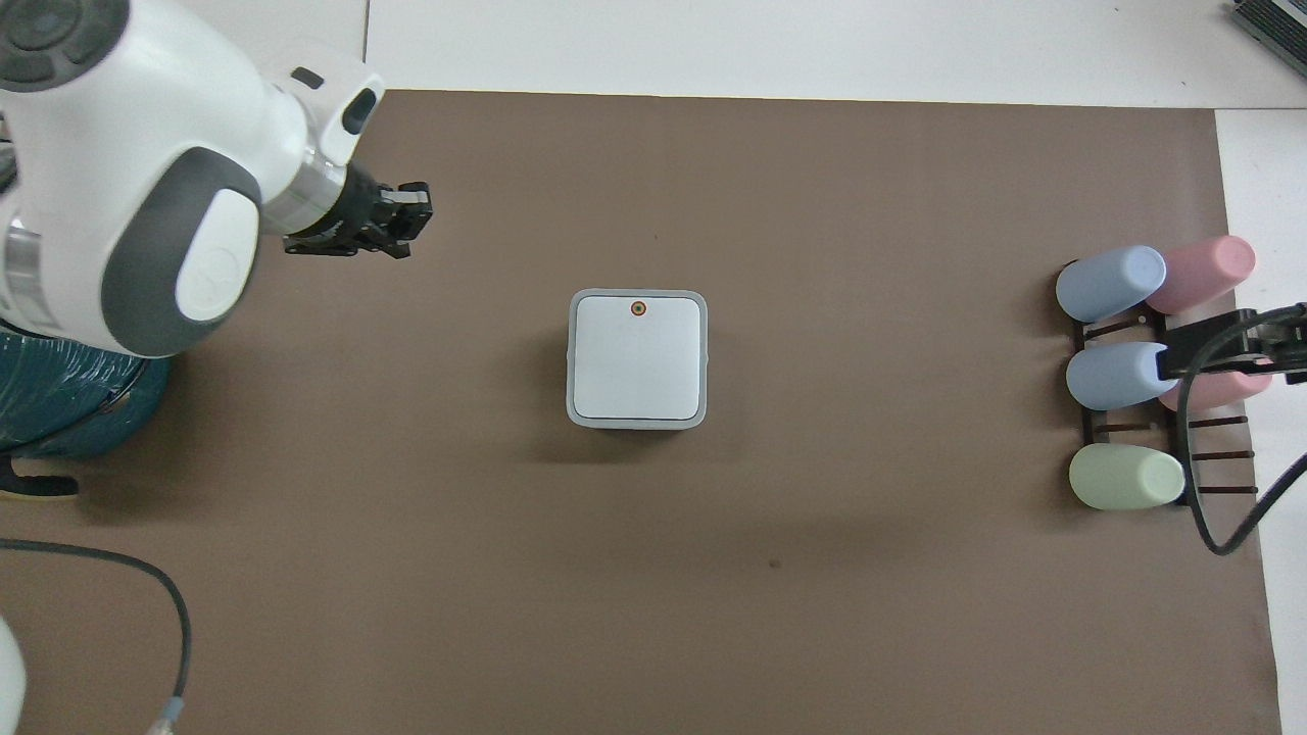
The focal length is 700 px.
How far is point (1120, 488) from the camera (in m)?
0.773
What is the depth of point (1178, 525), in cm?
87.3
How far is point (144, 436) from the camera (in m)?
0.857
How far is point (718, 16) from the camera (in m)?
0.957
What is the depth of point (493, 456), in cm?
86.1
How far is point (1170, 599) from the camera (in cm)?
84.9
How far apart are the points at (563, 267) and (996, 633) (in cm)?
69.7
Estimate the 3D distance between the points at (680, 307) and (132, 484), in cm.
70.1
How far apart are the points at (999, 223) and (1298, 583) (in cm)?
56.6
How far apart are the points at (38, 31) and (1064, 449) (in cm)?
99.6
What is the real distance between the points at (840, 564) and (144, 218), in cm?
76.6
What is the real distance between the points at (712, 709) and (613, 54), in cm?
84.4
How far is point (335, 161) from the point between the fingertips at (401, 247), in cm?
20.2
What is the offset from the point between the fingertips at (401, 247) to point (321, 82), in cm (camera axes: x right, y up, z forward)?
2.3, 7.1, -20.8
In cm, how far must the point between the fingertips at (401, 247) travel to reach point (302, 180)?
22.3
